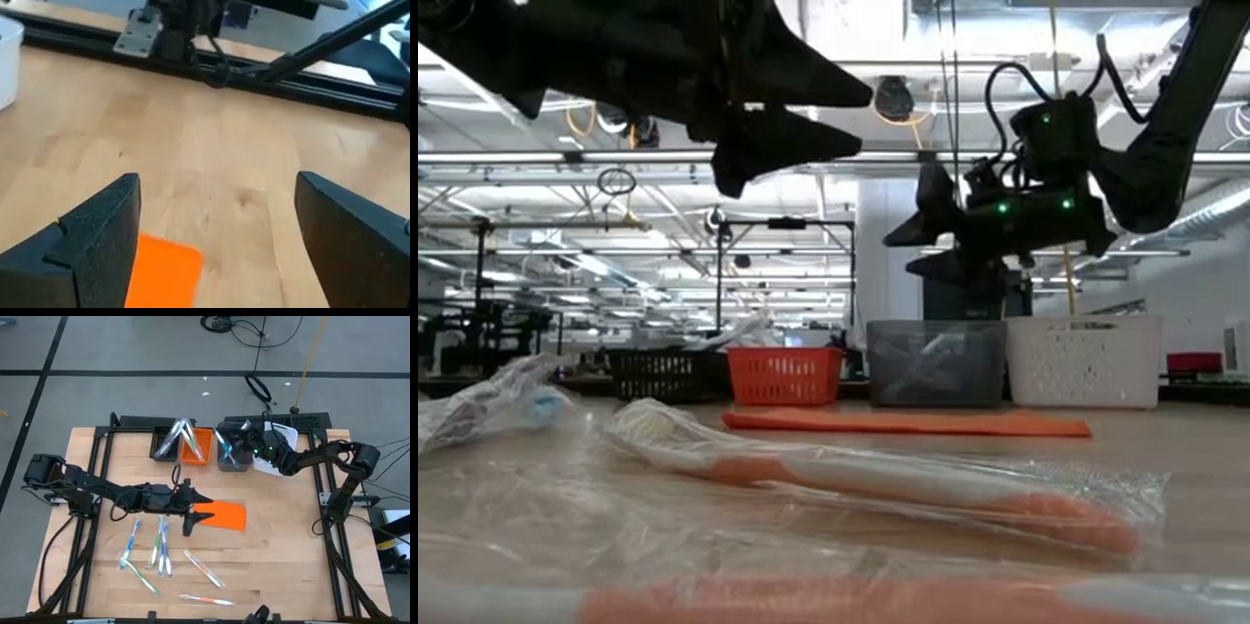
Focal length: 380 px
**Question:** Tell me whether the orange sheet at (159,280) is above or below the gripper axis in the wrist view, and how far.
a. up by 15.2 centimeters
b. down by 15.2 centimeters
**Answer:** b. down by 15.2 centimeters

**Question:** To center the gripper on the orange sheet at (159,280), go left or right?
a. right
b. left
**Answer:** b. left

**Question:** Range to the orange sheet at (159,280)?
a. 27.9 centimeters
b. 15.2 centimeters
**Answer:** a. 27.9 centimeters

